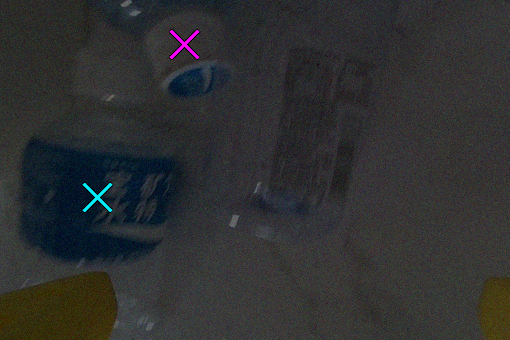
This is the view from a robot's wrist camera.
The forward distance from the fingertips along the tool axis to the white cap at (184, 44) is 69 mm.
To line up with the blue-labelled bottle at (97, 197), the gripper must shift left.
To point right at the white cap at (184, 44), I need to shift 41 mm left and 49 mm up.
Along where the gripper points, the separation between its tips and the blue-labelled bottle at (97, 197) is 58 mm.
